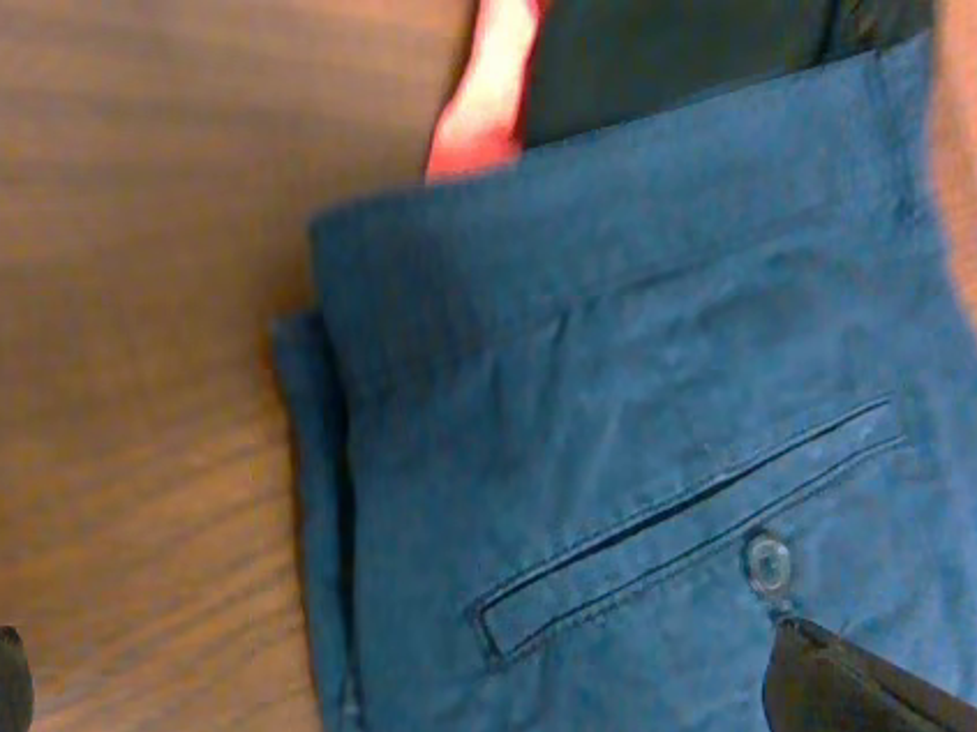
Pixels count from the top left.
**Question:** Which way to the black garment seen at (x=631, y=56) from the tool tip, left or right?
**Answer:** Right

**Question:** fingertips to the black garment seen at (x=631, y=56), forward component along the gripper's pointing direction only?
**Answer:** ~15.3 cm

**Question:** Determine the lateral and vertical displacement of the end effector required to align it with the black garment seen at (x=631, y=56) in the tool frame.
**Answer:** Right 6.5 cm, then up 7.5 cm

